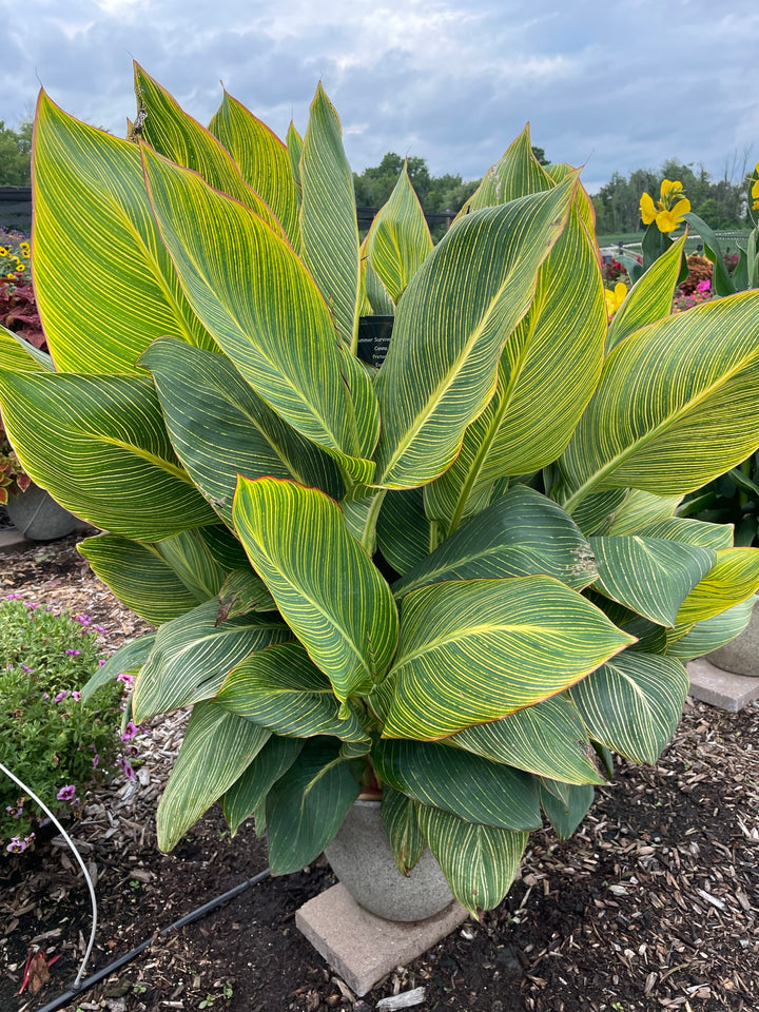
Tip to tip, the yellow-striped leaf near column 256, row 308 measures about 494 mm.
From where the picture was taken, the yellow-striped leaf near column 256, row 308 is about 1128 mm away.
